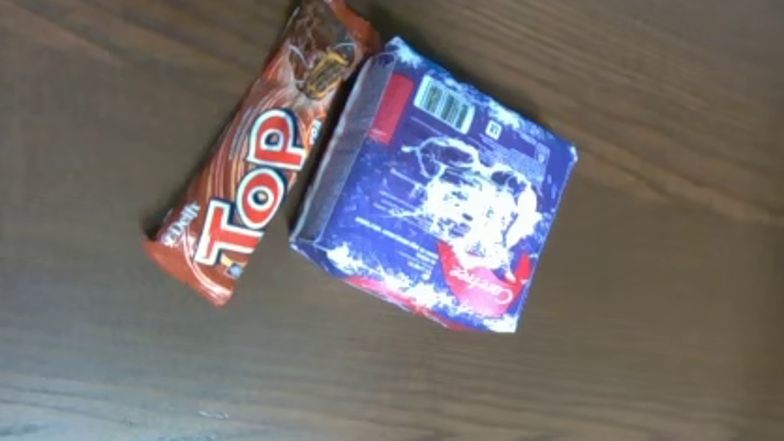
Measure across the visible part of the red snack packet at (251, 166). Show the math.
Actual span: about 17.1 cm
Edge pixels: (182, 279), (350, 8)
Span in pixels = sqrt((350 - 182)^2 + (279 - 8)^2) = 319 px
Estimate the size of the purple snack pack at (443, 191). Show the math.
Actual span: about 12.8 cm
Edge pixels: (331, 142), (546, 236)
Span in pixels = sqrt((546 - 331)^2 + (236 - 142)^2) = 235 px
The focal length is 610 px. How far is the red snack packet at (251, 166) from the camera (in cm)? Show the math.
Depth = focal length * actual span / span in pixels = 610 * 17.1 / 319 = 32.7 cm
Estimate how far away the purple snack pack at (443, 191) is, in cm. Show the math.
Depth = focal length * actual span / span in pixels = 610 * 12.8 / 235 = 33.2 cm
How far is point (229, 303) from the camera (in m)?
0.329
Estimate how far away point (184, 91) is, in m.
0.314
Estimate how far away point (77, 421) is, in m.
0.299
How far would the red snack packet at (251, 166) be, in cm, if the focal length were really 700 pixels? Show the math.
Depth = focal length * actual span / span in pixels = 700 * 17.1 / 319 = 37.5 cm
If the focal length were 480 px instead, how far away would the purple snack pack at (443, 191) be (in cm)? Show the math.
Depth = focal length * actual span / span in pixels = 480 * 12.8 / 235 = 26.1 cm
